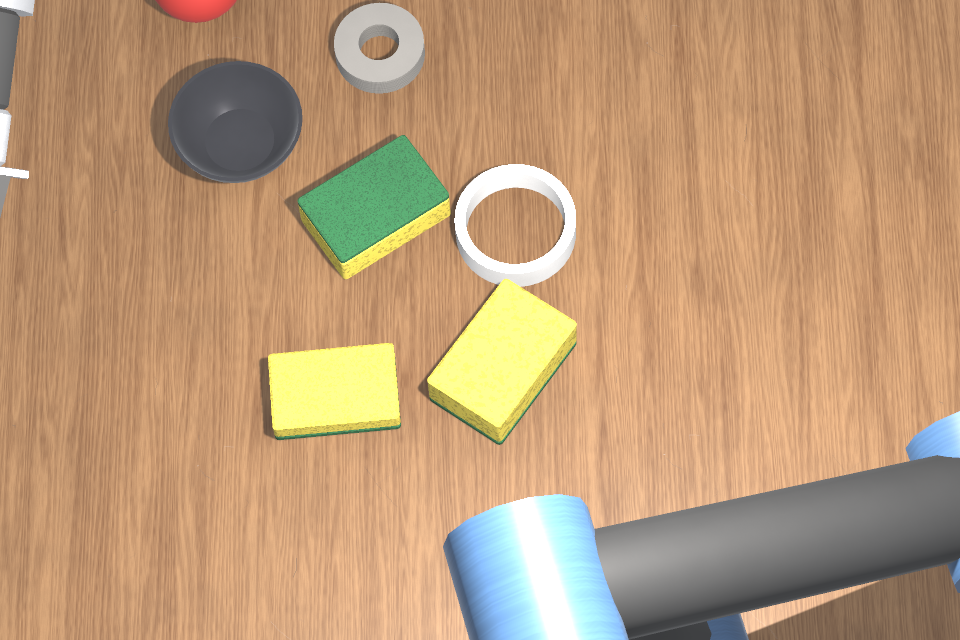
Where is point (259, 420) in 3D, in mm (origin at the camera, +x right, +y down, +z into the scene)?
(-165, 75, 2232)

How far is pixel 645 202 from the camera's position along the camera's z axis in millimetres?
2295

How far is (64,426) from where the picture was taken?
7.333ft

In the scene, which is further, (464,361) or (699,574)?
(464,361)

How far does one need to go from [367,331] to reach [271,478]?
137mm

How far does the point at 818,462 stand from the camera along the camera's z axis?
2.205 metres

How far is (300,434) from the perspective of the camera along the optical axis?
2.218 meters

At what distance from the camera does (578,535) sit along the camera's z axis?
1817 millimetres

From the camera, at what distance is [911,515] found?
1924 mm

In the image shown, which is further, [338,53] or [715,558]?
[338,53]

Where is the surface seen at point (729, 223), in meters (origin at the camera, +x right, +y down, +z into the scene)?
(0.191, -0.074, 2.285)

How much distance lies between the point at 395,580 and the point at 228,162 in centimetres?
36.6

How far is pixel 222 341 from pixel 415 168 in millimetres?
197

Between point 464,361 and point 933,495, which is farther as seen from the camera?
point 464,361

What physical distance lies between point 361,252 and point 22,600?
36.1cm

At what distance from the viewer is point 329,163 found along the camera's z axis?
231.6 cm

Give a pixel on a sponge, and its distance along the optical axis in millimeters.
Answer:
[374, 206], 2260 millimeters

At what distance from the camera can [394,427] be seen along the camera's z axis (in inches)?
87.46
